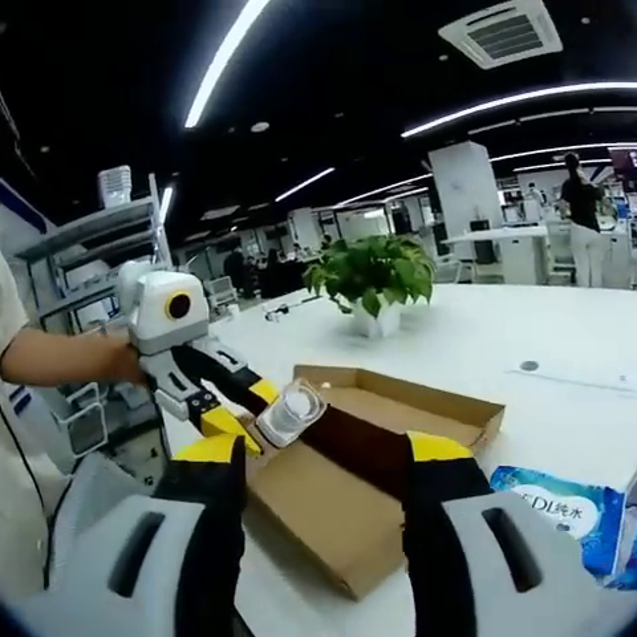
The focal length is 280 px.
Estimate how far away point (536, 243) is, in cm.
234.2
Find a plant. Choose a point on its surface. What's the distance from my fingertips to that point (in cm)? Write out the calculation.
Where the fingertips would meet: at (344, 427), depth ≈ 12.8 cm
Plant: at (389, 266), depth ≈ 70.4 cm
Forward = object depth - fingertip depth = 70.4 - 12.8 = 57.6 cm
Right of the fingertips ≈ 16.5 cm
Down from the fingertips ≈ -17.8 cm
Distance = √(forward² + right² + down²) = √(57.6² + 16.5² + (-17.8)²) = 62.5 cm
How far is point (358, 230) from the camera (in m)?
6.00
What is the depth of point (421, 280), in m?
0.71
